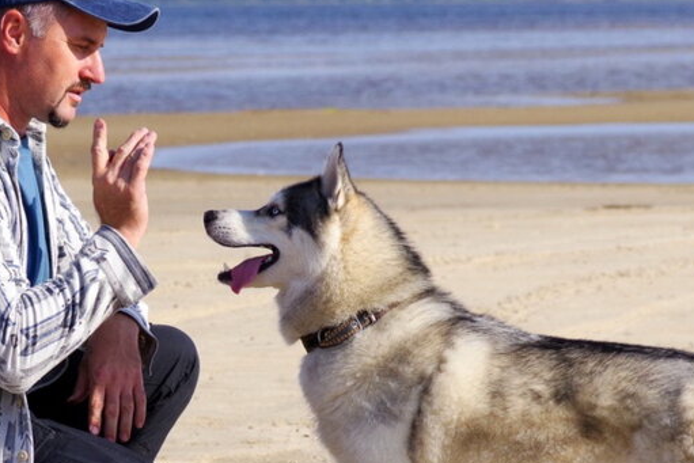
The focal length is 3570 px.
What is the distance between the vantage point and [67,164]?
45483 mm

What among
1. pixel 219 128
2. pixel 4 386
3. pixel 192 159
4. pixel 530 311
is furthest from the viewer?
pixel 219 128

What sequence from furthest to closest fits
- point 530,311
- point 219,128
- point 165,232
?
point 219,128 > point 165,232 > point 530,311

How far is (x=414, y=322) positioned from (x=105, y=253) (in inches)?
53.9

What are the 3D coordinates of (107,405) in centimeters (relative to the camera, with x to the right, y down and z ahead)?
(-66, 48, 981)

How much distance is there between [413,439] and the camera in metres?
9.91

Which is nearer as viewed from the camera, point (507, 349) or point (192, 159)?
point (507, 349)

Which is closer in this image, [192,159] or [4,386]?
[4,386]

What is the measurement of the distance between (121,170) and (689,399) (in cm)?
166

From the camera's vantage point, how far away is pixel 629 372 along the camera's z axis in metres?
9.83

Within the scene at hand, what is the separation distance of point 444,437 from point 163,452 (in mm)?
5545

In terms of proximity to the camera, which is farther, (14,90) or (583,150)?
(583,150)

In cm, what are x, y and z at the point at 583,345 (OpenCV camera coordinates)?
(67, 32, 1008)

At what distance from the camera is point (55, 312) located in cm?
890

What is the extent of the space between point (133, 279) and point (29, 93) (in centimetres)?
65

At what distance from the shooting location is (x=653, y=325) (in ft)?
68.9

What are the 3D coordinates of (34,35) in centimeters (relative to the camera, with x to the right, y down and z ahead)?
(-82, -51, 938)

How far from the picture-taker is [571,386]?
32.2 ft

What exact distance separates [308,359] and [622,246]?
17.7 metres

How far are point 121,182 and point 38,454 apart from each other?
0.76 metres

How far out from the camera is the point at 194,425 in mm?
16411

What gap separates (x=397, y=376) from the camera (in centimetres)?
1005

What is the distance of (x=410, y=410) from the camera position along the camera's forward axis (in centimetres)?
995
